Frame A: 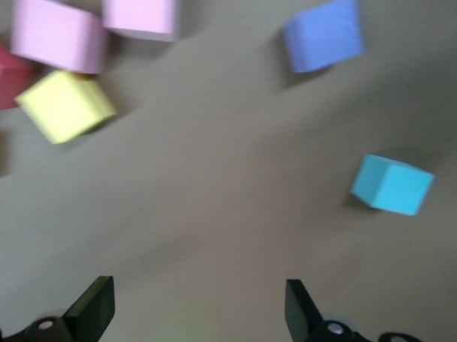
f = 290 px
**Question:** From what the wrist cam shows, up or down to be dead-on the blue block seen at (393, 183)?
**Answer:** up

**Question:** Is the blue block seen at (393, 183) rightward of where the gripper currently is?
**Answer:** yes

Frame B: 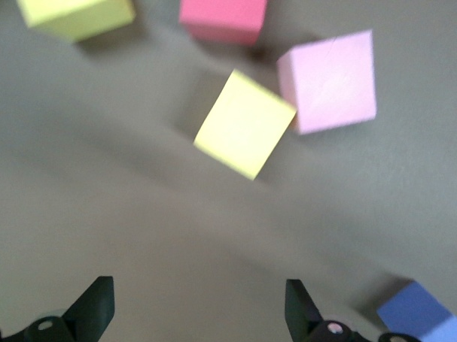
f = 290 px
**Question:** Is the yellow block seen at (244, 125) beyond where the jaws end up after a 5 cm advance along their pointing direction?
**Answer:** yes

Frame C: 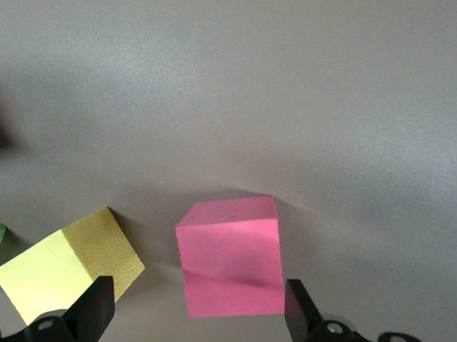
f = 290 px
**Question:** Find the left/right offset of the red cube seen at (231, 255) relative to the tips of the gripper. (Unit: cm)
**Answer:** 2 cm to the right

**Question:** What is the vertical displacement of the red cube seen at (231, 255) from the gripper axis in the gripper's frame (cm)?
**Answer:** 2 cm up

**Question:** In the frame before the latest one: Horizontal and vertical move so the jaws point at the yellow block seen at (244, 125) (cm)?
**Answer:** 3 cm to the right / 10 cm up

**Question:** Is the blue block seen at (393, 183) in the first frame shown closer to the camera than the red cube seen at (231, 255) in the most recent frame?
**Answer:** no

